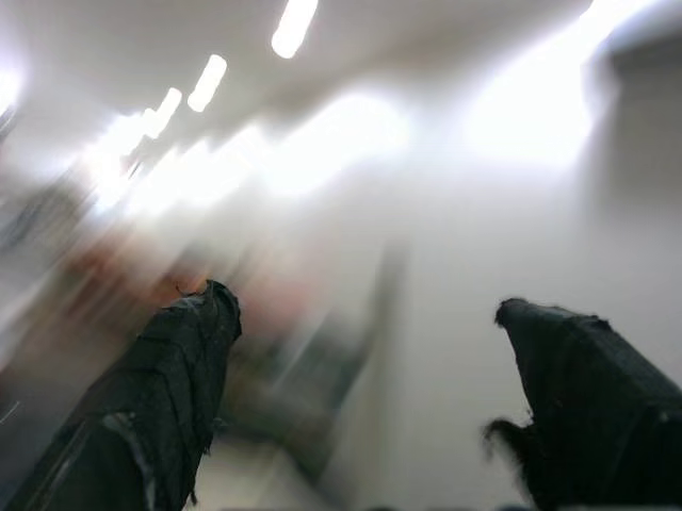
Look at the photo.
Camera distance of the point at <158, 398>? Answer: Approx. 6.7 cm
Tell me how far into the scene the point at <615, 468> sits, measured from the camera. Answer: Approx. 6.7 cm
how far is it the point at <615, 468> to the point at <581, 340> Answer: Approx. 2.1 cm
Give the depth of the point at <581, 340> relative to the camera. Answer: Approx. 7.8 cm
